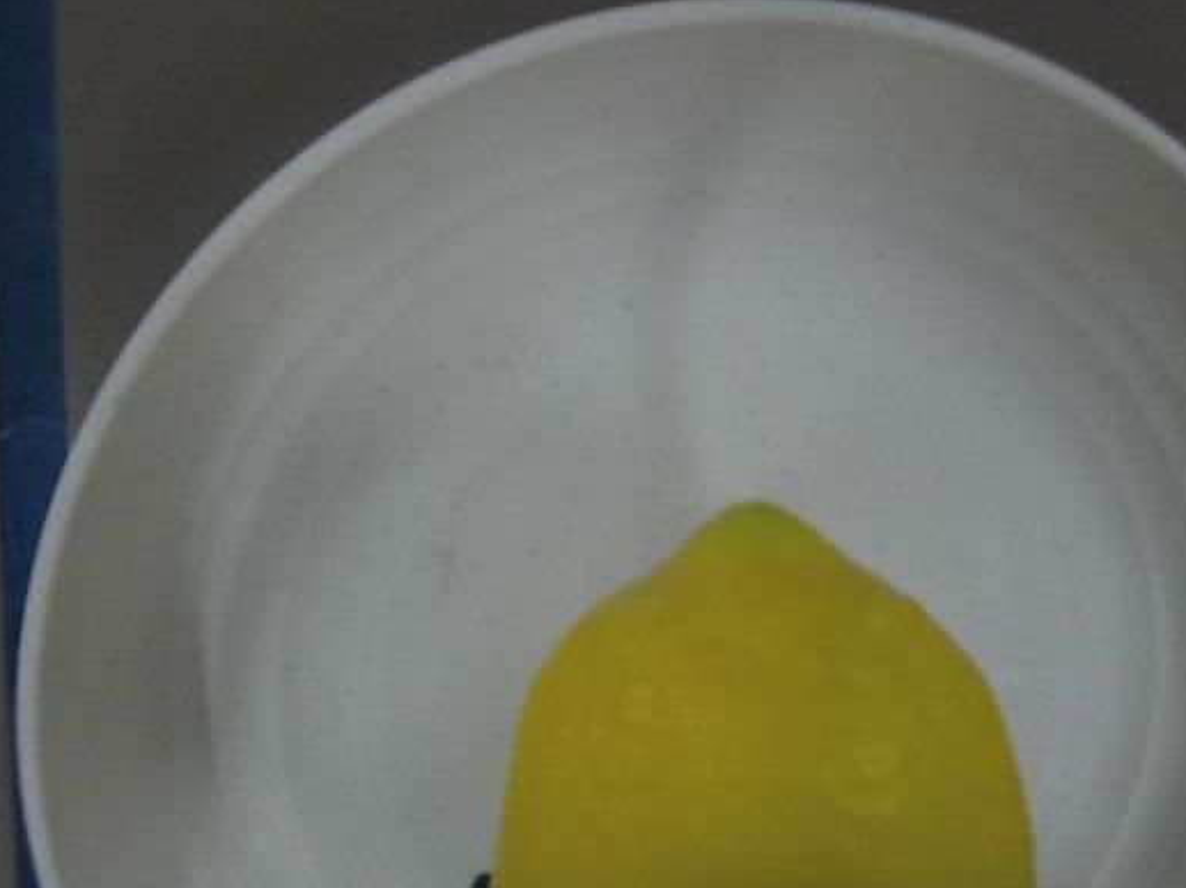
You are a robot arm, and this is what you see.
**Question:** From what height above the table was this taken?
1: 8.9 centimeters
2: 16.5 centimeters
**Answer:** 2

